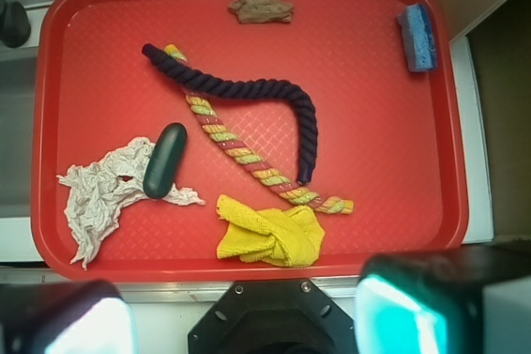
Query: Let's figure out how wide the sponge at (x=417, y=37) is. Give it in centimetres.
Result: 2.8 centimeters
Query: From this vantage point, how far off is the tray at (x=375, y=149) (centimetres)?
Result: 30.5 centimeters
